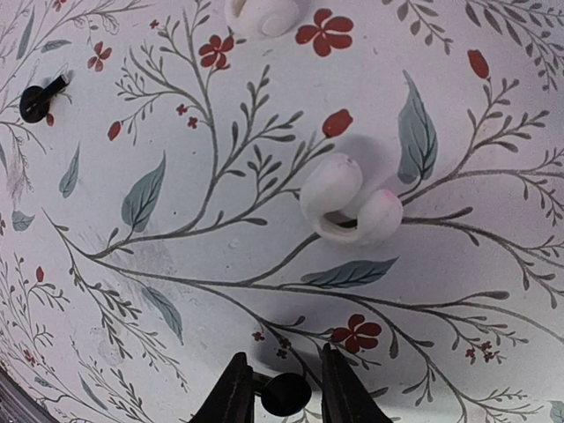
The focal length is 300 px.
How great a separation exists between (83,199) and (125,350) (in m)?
0.071

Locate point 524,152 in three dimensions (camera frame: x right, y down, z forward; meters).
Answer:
(0.074, -0.018, 0.070)

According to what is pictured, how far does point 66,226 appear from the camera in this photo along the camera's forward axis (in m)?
0.115

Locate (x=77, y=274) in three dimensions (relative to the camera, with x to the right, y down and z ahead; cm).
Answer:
(-9.8, 3.1, 11.7)

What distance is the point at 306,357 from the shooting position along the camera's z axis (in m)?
0.096

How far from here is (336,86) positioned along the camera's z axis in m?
0.081

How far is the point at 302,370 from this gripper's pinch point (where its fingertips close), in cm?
0.8

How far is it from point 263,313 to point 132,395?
0.321 ft

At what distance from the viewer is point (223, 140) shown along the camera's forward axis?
3.60 inches

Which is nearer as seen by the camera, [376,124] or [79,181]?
[376,124]

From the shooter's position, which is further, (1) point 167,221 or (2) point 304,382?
(1) point 167,221

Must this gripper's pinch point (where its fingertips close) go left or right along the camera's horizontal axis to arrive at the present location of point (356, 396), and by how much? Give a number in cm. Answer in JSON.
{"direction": "right", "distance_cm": 1.7}

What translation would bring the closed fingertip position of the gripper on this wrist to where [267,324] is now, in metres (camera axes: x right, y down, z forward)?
(-0.007, -0.013, 0.004)

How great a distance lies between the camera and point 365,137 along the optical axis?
0.082m

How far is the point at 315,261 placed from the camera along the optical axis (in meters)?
0.090

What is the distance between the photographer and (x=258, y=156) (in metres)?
0.090

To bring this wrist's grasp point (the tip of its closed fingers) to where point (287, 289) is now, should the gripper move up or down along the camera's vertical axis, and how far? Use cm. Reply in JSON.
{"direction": "up", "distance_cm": 2.7}

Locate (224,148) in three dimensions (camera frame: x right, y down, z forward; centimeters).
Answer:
(-1.8, -1.9, 9.2)

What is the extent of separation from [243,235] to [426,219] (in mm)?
56

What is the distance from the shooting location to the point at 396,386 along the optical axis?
0.294 ft

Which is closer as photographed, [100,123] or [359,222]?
[359,222]

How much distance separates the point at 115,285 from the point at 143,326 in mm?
21

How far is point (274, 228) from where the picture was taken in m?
0.092

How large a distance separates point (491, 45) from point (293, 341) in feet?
0.383

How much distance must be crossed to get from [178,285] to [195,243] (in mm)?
19
